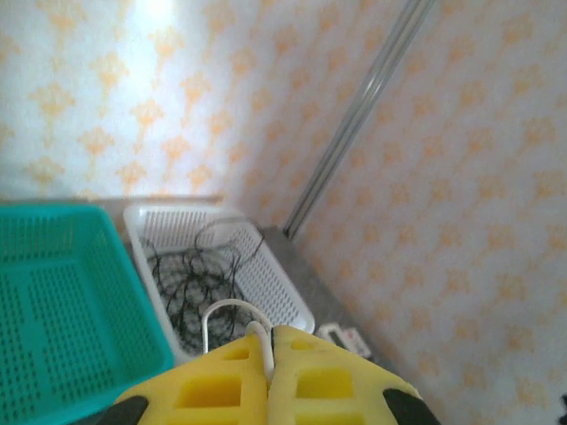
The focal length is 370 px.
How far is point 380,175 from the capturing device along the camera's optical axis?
34.69 inches

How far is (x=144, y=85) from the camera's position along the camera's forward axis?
1.928 feet

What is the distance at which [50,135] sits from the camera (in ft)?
1.818

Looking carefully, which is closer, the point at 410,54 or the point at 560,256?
the point at 560,256

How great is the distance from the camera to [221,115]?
2.326 feet

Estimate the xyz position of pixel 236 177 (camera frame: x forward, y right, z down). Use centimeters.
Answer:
(84.4, -10.8, -7.9)

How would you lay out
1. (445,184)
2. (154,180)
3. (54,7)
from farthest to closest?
(445,184) > (154,180) > (54,7)

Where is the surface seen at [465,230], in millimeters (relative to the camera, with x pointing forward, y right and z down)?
(748, 360, 35)

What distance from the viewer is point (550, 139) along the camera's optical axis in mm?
641

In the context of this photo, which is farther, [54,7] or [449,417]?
[449,417]

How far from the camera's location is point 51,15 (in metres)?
0.459

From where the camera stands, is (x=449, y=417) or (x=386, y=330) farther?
(x=386, y=330)

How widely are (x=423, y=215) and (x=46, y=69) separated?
0.728 m

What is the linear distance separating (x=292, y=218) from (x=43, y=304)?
0.651 metres

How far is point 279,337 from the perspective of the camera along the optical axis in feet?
0.278

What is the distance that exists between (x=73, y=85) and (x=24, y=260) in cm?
30.6

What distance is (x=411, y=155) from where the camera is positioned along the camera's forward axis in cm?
82.1

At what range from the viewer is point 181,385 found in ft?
0.215

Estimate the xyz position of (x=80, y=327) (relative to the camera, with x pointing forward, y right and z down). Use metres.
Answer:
(0.569, -0.317, 0.180)

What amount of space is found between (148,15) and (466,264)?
2.338 feet

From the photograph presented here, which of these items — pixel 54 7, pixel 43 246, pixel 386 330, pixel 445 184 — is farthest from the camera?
pixel 386 330

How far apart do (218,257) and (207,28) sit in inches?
18.11

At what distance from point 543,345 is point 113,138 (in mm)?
821
